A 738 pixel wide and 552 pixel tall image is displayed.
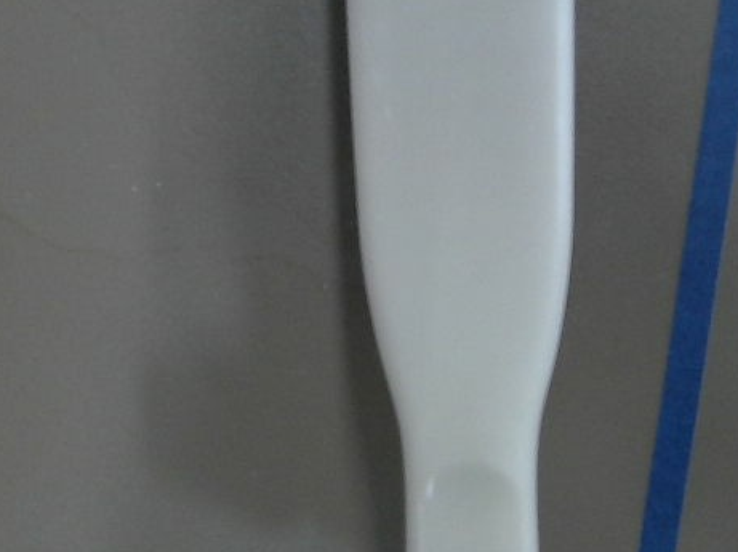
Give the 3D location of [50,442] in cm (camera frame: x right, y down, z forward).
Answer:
(-8.1, 4.3, 19.3)

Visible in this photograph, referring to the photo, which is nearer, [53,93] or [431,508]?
[431,508]

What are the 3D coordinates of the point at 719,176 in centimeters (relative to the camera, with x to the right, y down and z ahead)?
(9.0, -2.6, 18.7)

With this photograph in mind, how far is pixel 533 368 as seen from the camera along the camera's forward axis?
14.6cm

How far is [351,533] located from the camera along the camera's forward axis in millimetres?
196

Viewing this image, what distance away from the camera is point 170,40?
18.3 centimetres

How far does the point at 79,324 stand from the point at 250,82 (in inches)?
2.92

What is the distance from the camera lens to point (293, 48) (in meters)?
0.18

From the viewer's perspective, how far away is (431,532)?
14.5cm

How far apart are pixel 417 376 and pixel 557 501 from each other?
0.247ft

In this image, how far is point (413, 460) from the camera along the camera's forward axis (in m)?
0.15

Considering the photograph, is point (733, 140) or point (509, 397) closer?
point (509, 397)

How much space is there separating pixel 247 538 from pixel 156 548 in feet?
0.08

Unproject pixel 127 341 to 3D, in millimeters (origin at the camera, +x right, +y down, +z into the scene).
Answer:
(-61, 17, 190)

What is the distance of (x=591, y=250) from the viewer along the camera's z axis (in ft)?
0.62

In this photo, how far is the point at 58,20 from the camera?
18.2cm

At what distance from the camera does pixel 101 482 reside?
0.19 m

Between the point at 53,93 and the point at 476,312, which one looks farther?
the point at 53,93

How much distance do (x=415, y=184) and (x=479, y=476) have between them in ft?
0.19

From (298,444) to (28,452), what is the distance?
2.71 inches
